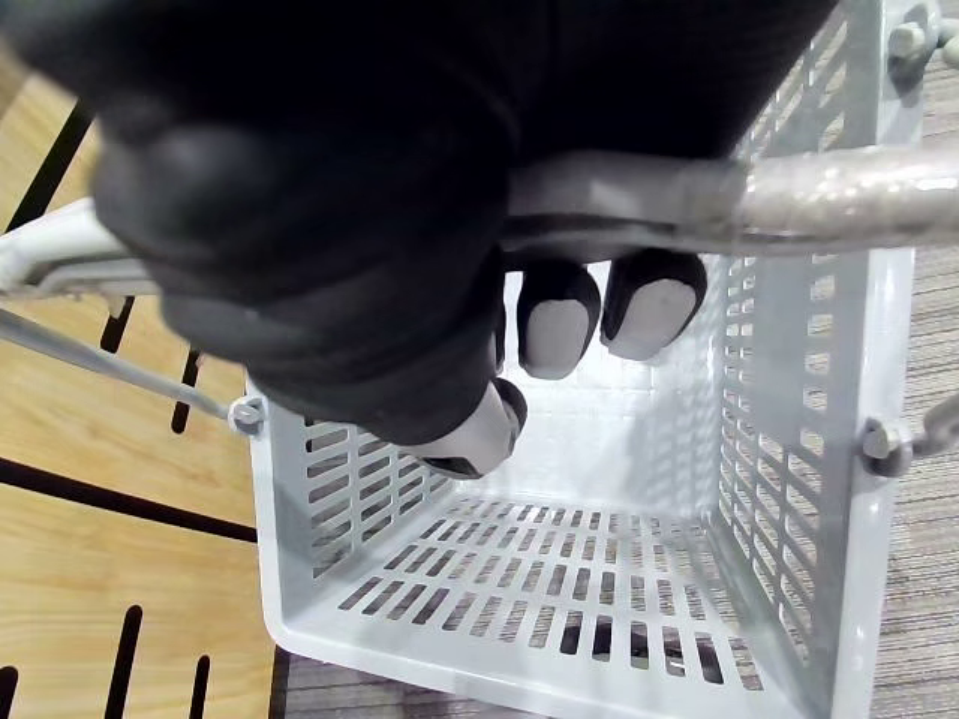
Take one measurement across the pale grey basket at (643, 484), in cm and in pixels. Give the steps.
Physical size ≈ 29.7 cm
Opposite edges: (255, 484), (892, 484)
Size in pixels = 892 - 255 = 637 px
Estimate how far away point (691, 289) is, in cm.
9.1
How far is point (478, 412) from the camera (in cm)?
9.2
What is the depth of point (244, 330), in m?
0.065
